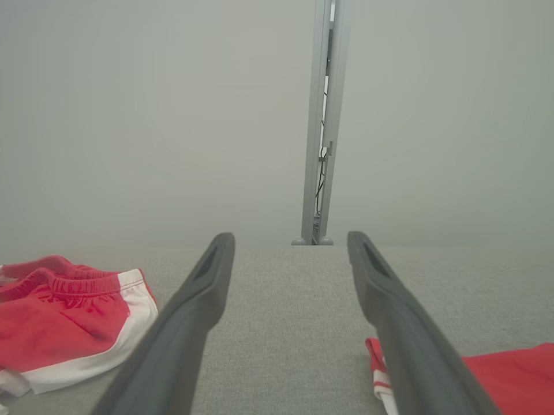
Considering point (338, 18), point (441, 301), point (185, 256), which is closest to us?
point (441, 301)

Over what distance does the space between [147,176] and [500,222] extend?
940 millimetres

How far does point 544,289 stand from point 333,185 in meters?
0.46

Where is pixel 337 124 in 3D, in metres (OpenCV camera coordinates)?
(0.142, -0.194, 0.660)

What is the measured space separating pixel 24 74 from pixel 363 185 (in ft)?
2.60

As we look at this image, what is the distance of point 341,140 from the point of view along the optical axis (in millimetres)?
674

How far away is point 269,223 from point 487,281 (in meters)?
0.49

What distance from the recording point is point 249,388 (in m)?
0.22

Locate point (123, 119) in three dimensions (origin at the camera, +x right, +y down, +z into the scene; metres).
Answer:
(-0.338, -0.195, 0.648)

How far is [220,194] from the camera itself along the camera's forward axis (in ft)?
2.33

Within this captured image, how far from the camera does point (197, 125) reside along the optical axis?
653 millimetres

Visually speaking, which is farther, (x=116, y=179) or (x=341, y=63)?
(x=116, y=179)

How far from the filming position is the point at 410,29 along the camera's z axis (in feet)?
1.93

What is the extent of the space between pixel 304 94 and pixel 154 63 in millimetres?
320

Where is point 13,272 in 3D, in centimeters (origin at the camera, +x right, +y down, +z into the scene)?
(-28.6, 7.1, 31.0)

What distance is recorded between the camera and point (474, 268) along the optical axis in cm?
39.4

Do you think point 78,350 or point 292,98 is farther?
point 292,98

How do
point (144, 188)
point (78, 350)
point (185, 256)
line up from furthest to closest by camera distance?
point (144, 188) → point (185, 256) → point (78, 350)

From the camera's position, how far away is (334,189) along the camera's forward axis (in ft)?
2.35

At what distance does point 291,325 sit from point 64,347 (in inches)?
7.55

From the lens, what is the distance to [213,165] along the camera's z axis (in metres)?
0.69

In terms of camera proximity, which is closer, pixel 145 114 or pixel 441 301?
pixel 441 301

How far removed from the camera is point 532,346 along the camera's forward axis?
0.815 ft
